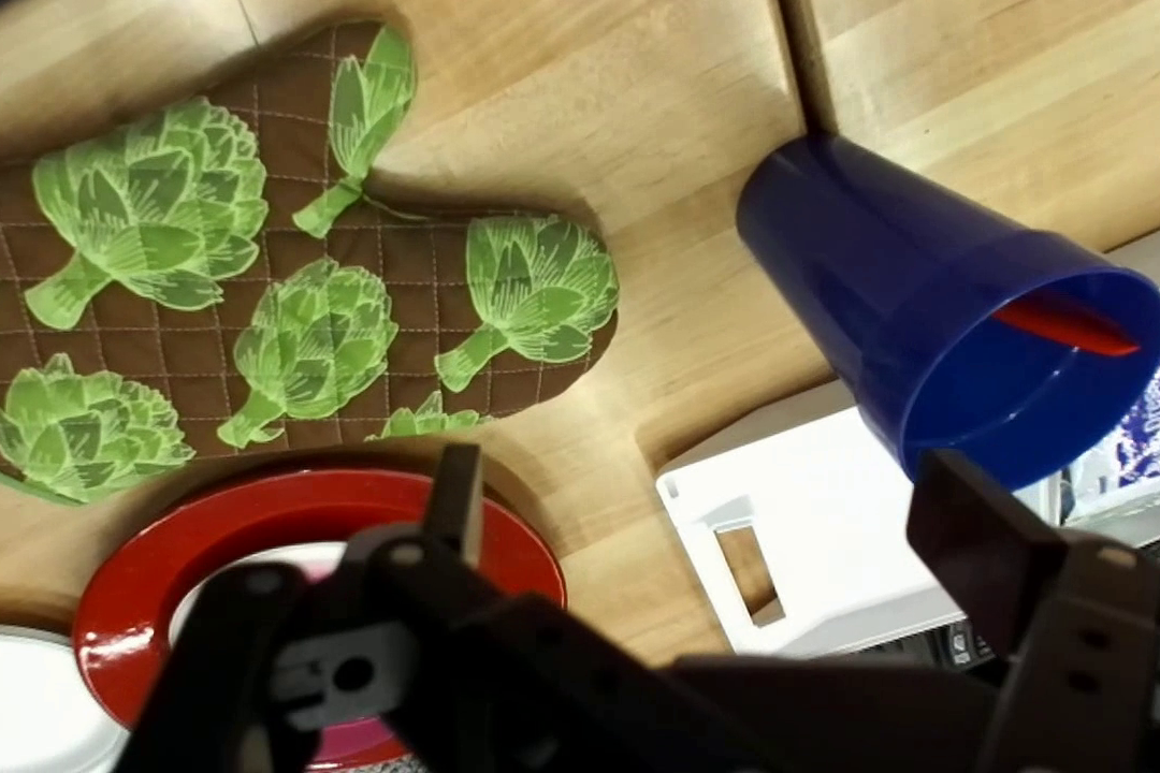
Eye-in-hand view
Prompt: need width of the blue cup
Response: Roughly 0.084 metres.

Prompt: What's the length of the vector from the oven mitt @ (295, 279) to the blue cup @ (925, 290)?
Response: Roughly 0.218 metres.

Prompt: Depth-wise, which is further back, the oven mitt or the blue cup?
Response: The oven mitt.

